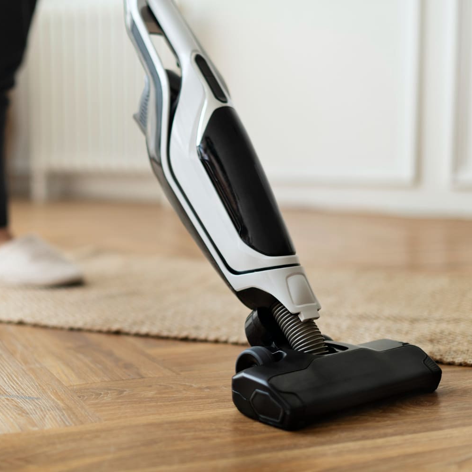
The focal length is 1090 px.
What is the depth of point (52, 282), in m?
1.990
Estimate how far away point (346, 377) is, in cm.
125.4
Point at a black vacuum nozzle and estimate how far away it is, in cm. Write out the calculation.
Location: (327, 380)
Edge pixels: (232, 392), (439, 367)
Size in the image = sqrt((439 - 232)^2 + (392 - 367)^2) = 209 px
Real size ≈ 24.0 cm
Distance = focal length * real size / size in the image = 1090 * 24.0 / 209 = 125.2 cm
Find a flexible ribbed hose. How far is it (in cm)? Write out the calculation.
Location: (299, 331)
Edge pixels: (271, 306), (324, 353)
Size in the image = sqrt((324 - 271)^2 + (353 - 306)^2) = 71 px
Real size ≈ 8.4 cm
Distance = focal length * real size / size in the image = 1090 * 8.4 / 71 = 129.0 cm
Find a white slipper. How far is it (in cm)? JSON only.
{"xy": [26, 265], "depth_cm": 201.2}
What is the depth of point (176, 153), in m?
1.360
